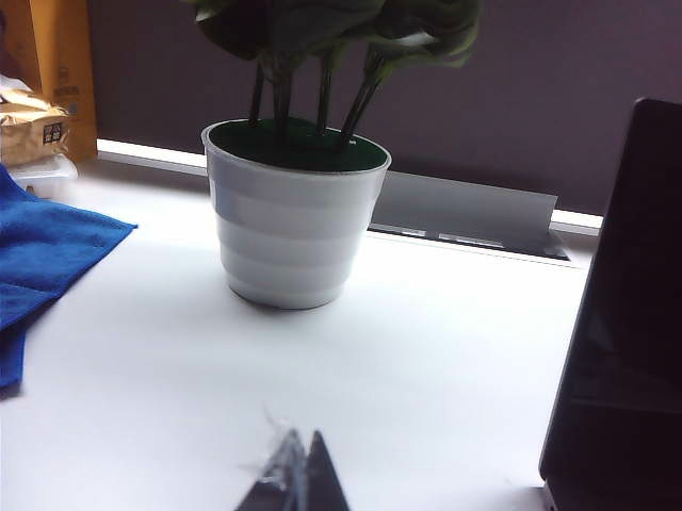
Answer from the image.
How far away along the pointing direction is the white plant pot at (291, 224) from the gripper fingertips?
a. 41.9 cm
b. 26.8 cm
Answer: b.
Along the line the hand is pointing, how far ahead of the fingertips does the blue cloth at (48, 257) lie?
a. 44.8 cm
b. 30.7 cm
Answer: b.
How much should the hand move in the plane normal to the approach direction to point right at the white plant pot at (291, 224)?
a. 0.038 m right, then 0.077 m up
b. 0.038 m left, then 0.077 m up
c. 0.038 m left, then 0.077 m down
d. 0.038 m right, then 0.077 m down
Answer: c.
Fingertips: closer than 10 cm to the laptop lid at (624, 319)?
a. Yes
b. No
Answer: b.
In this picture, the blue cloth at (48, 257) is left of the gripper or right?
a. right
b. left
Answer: b.
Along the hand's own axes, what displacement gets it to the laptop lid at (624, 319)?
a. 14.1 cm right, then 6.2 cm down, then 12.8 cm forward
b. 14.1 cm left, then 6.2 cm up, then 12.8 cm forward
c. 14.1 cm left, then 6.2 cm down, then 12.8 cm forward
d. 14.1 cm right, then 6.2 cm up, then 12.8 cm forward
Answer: a.
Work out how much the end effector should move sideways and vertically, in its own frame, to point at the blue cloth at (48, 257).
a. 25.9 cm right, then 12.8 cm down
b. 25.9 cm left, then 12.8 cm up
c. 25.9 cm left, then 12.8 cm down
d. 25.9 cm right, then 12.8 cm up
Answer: c.
